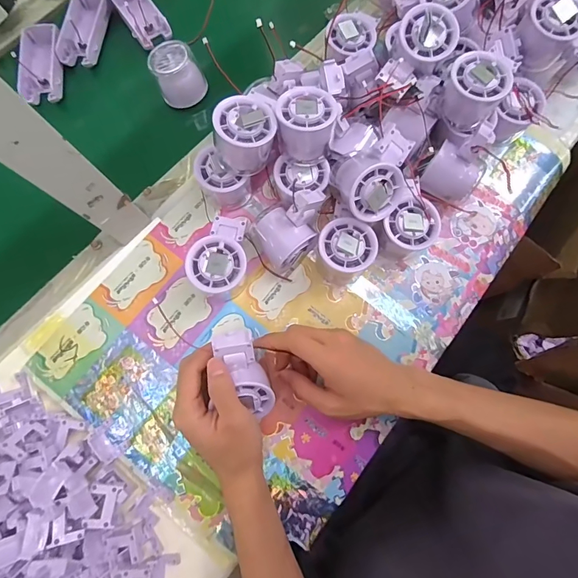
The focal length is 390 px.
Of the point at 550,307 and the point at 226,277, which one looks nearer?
the point at 226,277

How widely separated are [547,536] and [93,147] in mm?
585

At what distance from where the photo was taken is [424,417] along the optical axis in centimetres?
36.5

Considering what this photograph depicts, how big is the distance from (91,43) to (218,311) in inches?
15.55

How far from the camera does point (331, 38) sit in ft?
1.413

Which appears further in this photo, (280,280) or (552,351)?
(552,351)

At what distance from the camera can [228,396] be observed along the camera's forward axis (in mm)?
337

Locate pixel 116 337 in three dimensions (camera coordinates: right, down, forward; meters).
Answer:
(-0.181, 0.049, 0.416)

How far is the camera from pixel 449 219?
17.52 inches

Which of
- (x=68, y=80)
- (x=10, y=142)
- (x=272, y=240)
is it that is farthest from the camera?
(x=68, y=80)

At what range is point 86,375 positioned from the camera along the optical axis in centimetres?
40.7

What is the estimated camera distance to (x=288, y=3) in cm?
109.6

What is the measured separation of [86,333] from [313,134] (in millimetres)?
310

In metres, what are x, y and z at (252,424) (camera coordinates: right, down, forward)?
(-0.031, 0.114, 0.344)

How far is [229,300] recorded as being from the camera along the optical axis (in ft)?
1.406

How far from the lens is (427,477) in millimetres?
434

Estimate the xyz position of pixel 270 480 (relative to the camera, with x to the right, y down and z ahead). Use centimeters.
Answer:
(-1.8, 18.7, 40.1)

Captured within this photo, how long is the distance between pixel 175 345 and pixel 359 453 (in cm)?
22.3

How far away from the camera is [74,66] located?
0.501 meters

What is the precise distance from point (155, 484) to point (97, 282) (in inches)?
8.39

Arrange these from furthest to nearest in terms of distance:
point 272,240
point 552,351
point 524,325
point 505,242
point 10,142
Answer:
point 524,325 > point 552,351 > point 505,242 > point 272,240 > point 10,142

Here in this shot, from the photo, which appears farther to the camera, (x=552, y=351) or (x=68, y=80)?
(x=552, y=351)
